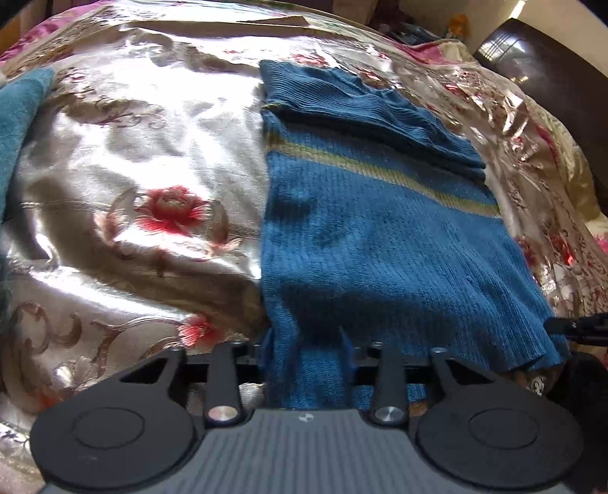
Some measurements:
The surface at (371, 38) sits 0.790 m from the camera.
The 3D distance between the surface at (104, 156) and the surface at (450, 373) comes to 0.249 m.
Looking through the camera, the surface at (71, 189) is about 0.140 m away.
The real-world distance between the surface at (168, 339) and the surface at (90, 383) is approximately 0.049 m.
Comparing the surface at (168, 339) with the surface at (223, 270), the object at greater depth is the surface at (223, 270).
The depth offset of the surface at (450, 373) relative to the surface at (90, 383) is -0.023 m.
